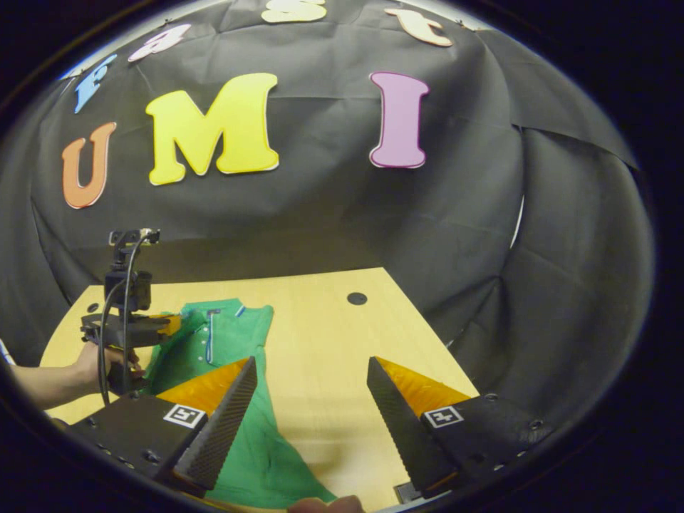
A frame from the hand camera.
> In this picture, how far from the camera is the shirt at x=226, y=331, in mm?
423 mm
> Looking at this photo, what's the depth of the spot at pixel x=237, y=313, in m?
0.489 m
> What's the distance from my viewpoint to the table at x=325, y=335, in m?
0.462 m
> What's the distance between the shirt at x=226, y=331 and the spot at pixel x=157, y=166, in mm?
494 mm
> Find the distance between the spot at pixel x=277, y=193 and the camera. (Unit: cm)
50.1 cm
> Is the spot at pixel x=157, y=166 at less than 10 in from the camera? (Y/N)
N
